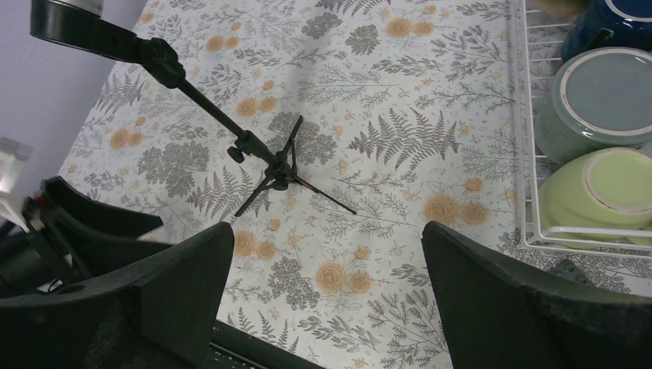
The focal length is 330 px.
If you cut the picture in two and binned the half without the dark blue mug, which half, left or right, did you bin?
left
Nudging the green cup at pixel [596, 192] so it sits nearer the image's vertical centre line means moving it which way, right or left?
left
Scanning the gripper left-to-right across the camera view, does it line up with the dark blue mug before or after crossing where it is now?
after
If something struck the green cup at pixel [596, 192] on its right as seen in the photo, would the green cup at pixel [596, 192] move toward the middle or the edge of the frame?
the middle
